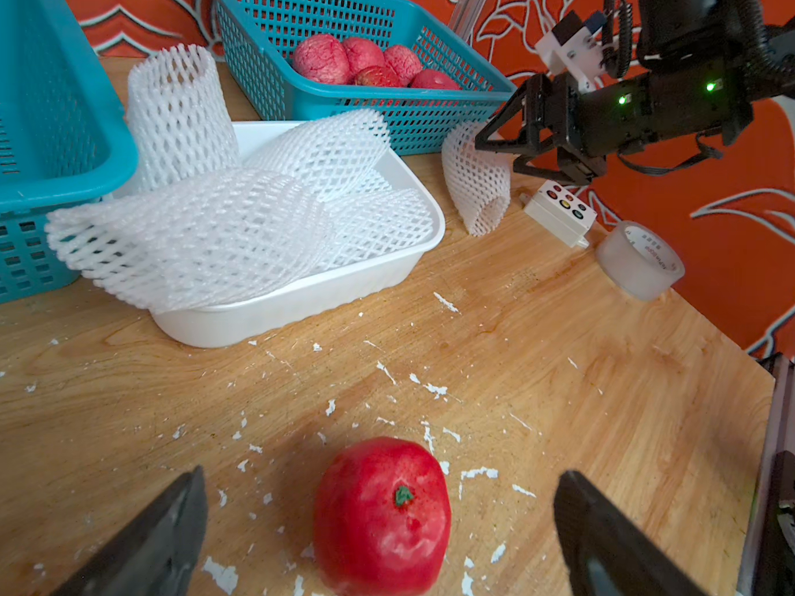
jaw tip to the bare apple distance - 9.4 centimetres
